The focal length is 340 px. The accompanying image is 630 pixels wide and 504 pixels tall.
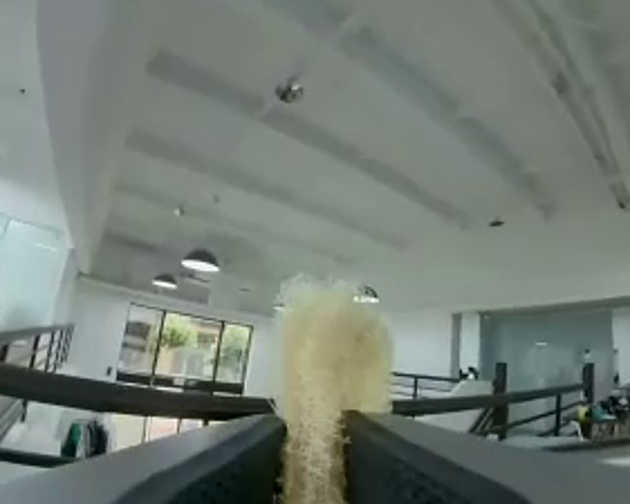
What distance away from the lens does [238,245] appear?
6078 mm

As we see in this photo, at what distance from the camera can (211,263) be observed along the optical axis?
13.200 ft

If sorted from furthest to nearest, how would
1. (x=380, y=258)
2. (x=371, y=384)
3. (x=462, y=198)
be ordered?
(x=380, y=258) → (x=462, y=198) → (x=371, y=384)

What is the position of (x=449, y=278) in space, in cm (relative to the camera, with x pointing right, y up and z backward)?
(222.7, -44.4, -537.3)

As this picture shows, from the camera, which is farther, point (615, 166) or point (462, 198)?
point (462, 198)

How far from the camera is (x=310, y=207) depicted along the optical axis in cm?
507.2

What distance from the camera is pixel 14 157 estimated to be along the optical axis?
3.582 meters

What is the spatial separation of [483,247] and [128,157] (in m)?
5.366

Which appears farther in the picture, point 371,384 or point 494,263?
point 494,263

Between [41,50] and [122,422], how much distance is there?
5.801 metres

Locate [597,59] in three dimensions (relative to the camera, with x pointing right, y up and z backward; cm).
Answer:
(222.3, 152.4, -199.3)

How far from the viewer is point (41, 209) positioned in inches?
146.71

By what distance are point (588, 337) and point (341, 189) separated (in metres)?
4.340

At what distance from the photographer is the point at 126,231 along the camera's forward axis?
5634mm

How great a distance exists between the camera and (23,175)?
3692mm

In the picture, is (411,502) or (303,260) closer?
(411,502)

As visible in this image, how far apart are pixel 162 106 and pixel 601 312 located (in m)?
6.515

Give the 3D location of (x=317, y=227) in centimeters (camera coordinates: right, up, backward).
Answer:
(3.6, 40.6, -550.7)

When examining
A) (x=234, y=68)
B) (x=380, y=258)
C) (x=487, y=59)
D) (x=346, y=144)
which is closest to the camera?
(x=487, y=59)

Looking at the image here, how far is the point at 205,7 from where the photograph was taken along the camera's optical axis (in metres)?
2.219

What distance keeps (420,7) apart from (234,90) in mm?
1905

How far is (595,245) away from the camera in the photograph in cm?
399.9

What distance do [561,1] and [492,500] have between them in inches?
111.07
